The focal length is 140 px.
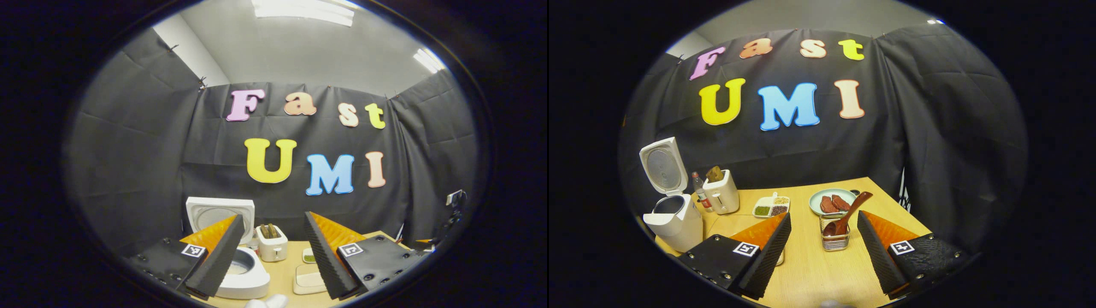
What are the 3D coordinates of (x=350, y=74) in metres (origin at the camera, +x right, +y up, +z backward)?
(1.429, 1.722, -1.825)

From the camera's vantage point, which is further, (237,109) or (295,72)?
(295,72)

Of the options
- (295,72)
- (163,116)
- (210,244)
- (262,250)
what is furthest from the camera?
(295,72)

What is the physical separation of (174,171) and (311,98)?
130.3 cm

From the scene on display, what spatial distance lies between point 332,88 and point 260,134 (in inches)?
33.24

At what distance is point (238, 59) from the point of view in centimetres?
184.8

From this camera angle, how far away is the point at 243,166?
0.948 m

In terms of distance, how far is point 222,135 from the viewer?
996 mm

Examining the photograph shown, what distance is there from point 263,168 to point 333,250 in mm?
878

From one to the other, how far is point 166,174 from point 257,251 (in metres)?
0.835

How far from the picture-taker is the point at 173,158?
0.832m

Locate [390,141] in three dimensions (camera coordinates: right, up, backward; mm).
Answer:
(1090, 155, -924)

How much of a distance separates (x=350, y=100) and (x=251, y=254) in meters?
1.457

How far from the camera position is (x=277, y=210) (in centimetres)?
88.9

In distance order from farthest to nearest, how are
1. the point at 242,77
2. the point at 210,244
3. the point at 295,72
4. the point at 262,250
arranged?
the point at 242,77 > the point at 295,72 > the point at 262,250 > the point at 210,244

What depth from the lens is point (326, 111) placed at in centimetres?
100.3

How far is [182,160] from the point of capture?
0.944 meters

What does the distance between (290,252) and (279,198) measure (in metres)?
0.437

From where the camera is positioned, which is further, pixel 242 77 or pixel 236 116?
pixel 242 77

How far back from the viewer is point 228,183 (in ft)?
3.040

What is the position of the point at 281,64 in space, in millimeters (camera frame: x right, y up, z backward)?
(133, 1871, -1946)

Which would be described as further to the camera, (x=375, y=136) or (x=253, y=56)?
(x=253, y=56)

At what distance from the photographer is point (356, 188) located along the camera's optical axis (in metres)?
0.872
